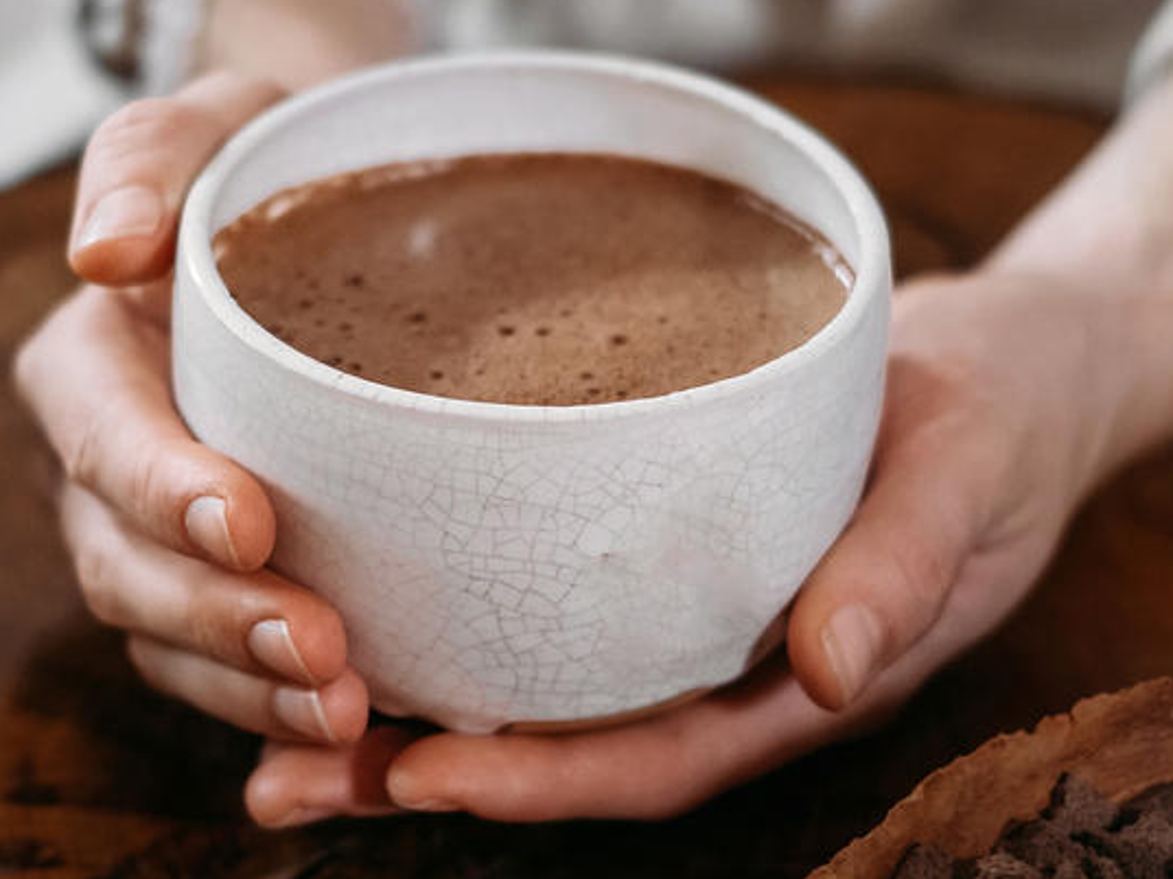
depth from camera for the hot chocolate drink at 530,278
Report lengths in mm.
Around 406 millimetres.
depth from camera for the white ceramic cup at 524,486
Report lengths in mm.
Around 356 millimetres.
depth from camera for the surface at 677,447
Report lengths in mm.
Around 356 millimetres.
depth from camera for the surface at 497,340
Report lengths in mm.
Around 392 millimetres.
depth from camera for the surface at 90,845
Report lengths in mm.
Around 418 millimetres.
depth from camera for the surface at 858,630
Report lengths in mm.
Around 381 millimetres.
